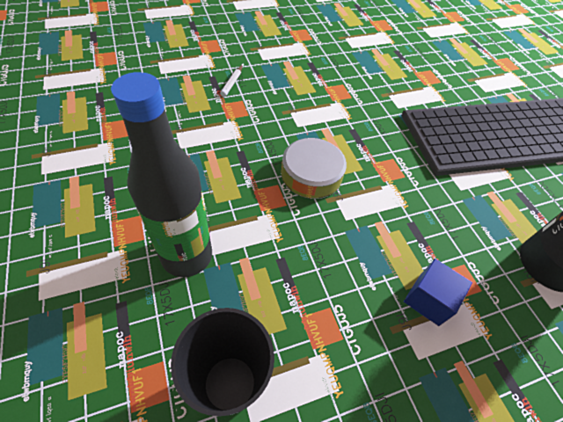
Which is the far one, the can @ (313,168) or the cup @ (223,361)?
Answer:
The can
What's the distance between the can @ (313,168) and the block @ (438,293)? No need to be exact.
Answer:
0.21 metres
What is the depth value of the bottle @ (163,178)? No need to be exact.
Answer:
0.28 metres
